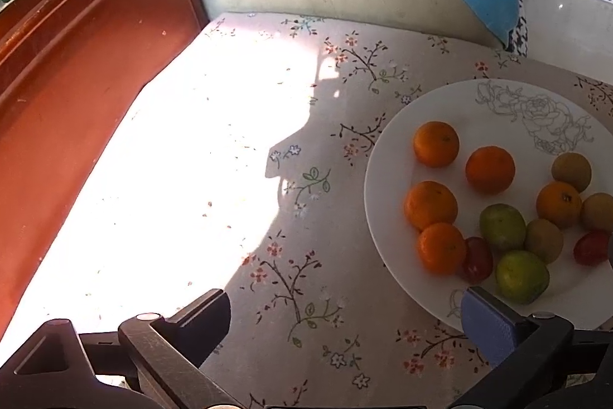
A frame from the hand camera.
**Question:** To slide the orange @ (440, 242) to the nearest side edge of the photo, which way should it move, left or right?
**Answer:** Right

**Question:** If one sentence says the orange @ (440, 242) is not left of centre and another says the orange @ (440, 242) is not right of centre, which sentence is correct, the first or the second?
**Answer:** The first

